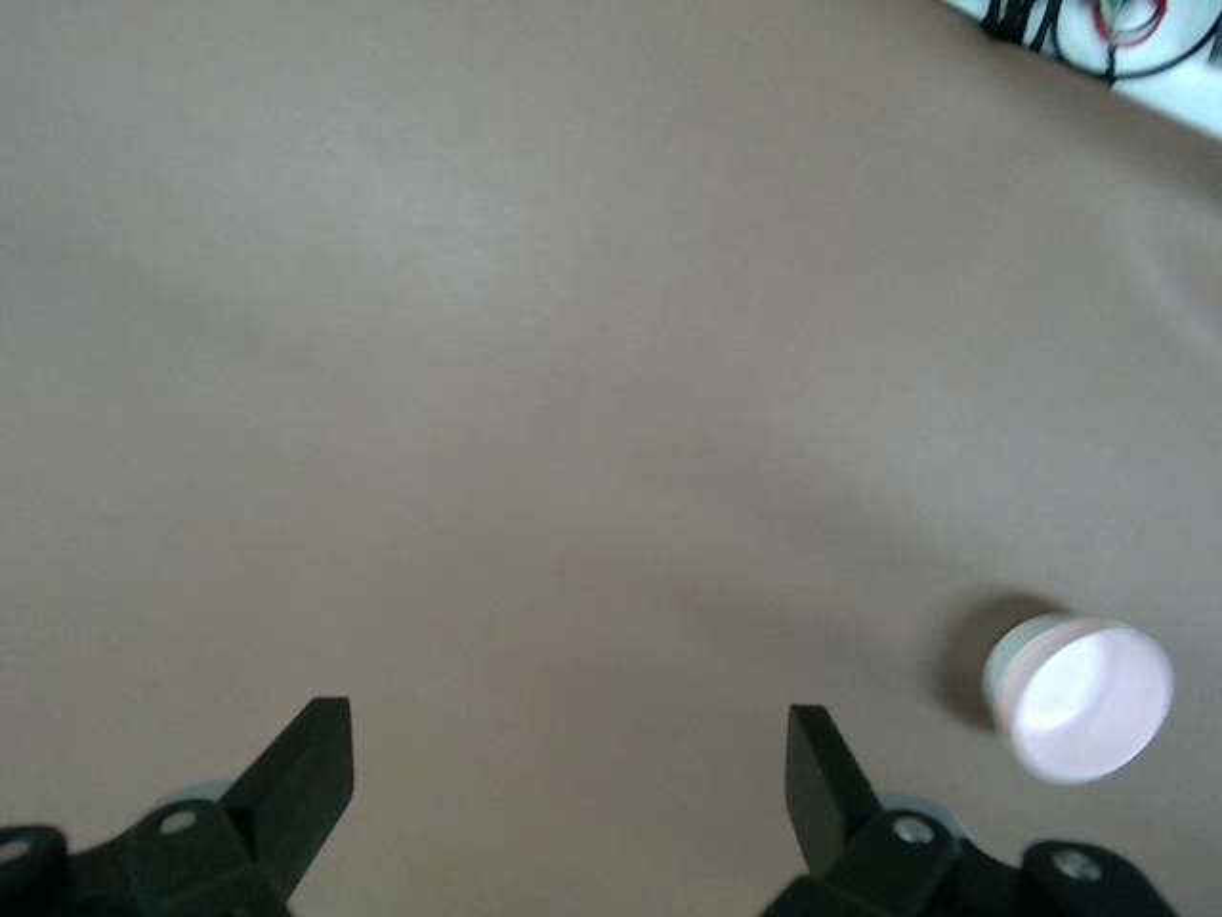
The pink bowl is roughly 13 centimeters across.
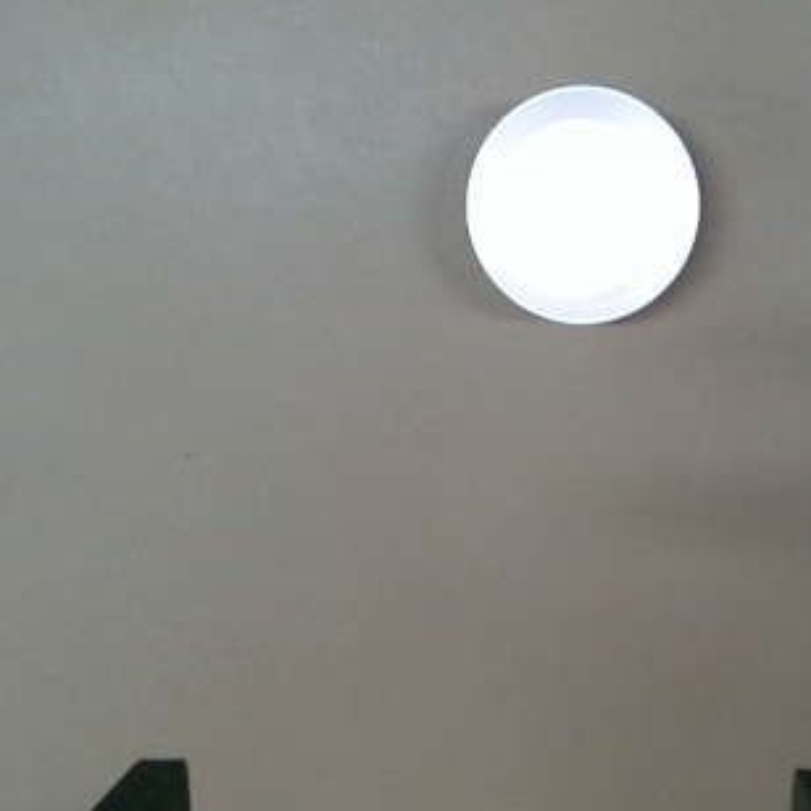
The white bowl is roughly 12 centimeters across.
